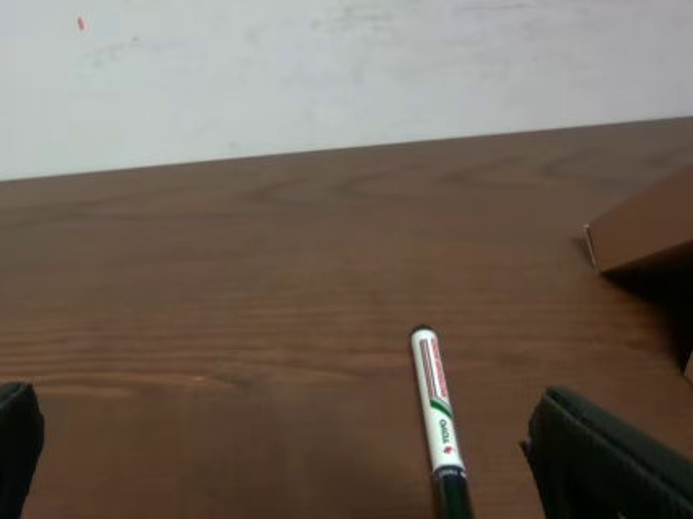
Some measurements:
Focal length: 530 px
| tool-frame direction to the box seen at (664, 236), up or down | down |
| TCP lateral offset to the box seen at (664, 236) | 22.1 centimetres right |
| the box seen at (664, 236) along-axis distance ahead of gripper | 19.7 centimetres |
